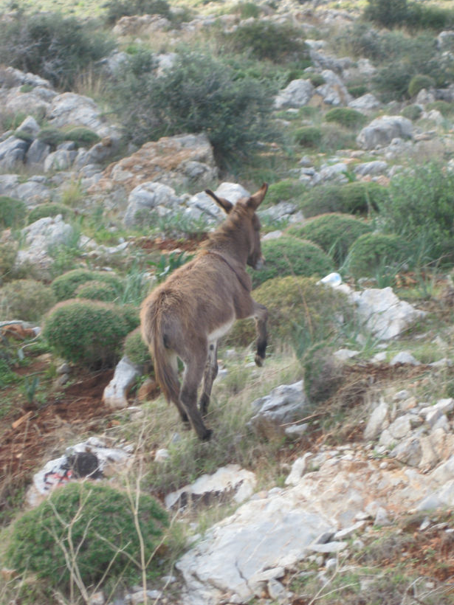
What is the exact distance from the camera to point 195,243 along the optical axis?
22490 millimetres

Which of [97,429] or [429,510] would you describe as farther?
[97,429]

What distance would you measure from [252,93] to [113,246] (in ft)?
37.3

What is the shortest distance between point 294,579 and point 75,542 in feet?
4.93

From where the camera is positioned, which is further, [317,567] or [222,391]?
[222,391]

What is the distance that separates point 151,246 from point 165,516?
13504mm

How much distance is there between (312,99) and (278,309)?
31.7 metres

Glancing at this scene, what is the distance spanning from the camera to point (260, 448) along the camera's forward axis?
36.6 feet

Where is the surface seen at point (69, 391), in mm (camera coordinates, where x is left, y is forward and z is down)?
(1645, 14579, 930)

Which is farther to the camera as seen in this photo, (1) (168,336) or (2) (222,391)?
(2) (222,391)

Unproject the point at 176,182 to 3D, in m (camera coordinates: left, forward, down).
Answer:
(1.04, 28.98, -2.49)

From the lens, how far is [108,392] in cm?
1385

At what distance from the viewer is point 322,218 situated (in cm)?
2065

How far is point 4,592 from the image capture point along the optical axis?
26.1ft

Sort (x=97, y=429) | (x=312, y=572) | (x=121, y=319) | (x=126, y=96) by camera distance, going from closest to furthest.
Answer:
(x=312, y=572) → (x=97, y=429) → (x=121, y=319) → (x=126, y=96)

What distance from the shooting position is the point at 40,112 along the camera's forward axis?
1600 inches

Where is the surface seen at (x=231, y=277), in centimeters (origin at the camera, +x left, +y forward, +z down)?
(-4, 1218, -22)

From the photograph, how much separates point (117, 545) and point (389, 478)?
182 cm

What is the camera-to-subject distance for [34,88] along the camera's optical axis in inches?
1687

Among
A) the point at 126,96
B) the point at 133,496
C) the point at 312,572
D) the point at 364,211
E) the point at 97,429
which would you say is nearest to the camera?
the point at 312,572

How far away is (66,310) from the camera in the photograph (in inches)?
583

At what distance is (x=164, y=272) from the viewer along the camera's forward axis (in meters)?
17.6

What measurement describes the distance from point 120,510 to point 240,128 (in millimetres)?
24737
